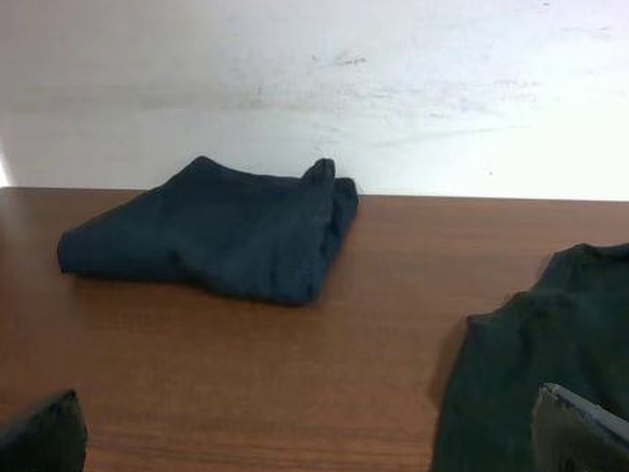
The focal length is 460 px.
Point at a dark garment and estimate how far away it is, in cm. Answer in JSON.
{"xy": [235, 232], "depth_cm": 47.5}
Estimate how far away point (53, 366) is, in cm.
35.7
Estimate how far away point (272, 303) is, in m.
0.421
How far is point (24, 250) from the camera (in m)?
0.525
